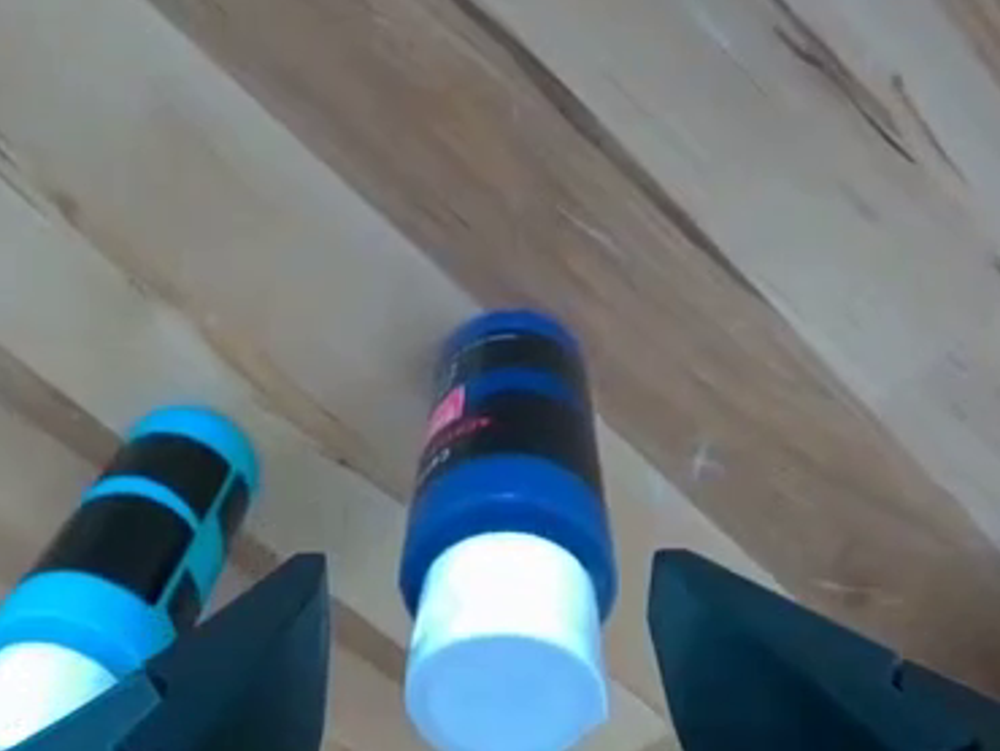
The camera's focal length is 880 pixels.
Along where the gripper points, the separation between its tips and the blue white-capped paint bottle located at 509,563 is 0.9 centimetres.
